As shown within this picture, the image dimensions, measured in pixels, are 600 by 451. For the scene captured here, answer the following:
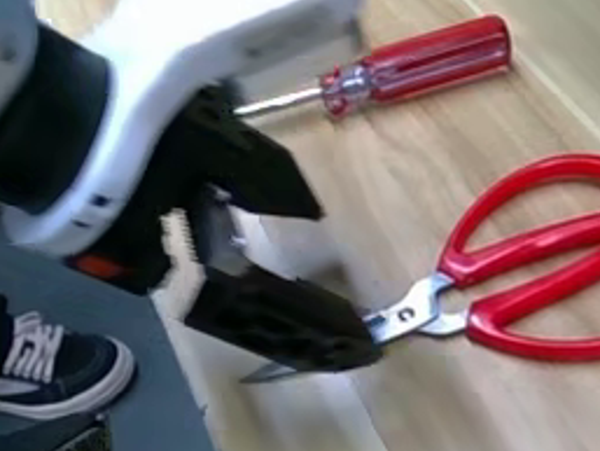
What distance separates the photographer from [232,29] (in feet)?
0.78

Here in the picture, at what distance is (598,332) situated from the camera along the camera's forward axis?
0.32 m

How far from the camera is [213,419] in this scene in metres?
0.33

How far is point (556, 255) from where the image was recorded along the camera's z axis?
1.128 ft

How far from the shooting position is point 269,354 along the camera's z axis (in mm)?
283

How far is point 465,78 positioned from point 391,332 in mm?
137

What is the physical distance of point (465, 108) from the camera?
405 mm

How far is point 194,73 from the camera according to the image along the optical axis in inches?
9.52

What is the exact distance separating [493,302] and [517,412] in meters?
0.04

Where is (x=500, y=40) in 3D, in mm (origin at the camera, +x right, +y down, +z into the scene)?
(86, -78, 406)

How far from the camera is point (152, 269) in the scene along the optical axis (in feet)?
0.90

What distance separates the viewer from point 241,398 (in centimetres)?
33.3

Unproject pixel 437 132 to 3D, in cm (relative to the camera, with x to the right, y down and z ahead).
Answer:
(5.9, -3.9, 40.0)

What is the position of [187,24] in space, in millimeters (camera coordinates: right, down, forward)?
(-28, -49, 240)

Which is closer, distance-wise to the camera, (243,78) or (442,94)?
(243,78)

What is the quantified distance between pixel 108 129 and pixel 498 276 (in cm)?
16.3

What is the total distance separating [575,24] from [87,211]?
0.27 m
